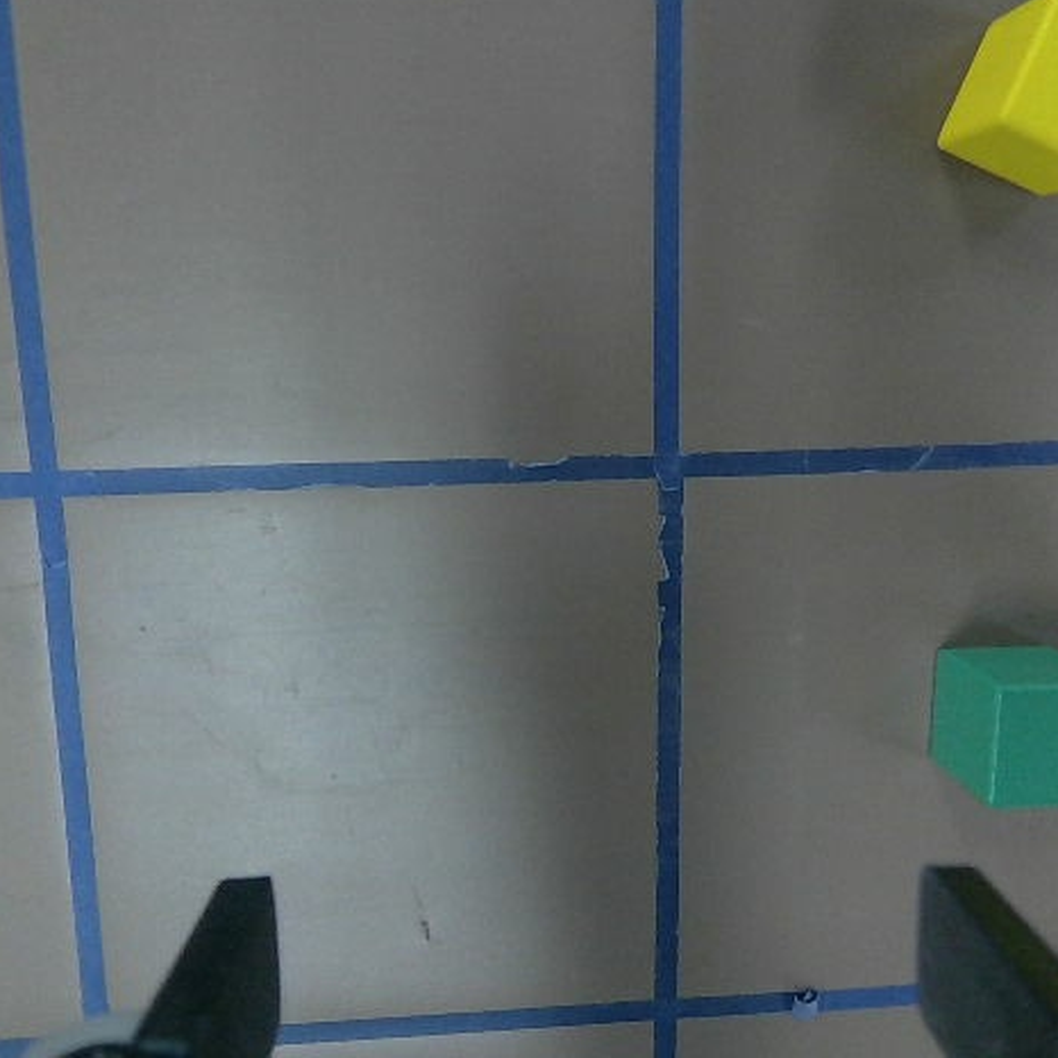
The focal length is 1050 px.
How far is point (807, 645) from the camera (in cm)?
43.7
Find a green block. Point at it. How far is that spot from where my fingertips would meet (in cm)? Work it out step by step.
Where the fingertips would meet: at (589, 895), depth ≈ 16.0 cm
Green block: at (1025, 723), depth ≈ 39.4 cm
Ahead = object depth - fingertip depth = 39.4 - 16.0 = 23.4 cm
Right of the fingertips ≈ 18.1 cm
Down from the fingertips ≈ 2.0 cm
Total distance = sqrt(ahead^2 + right^2 + down^2) = sqrt(23.4^2 + 18.1^2 + 2.0^2) = 29.7 cm
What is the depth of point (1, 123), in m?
0.380
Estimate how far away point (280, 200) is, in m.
0.392
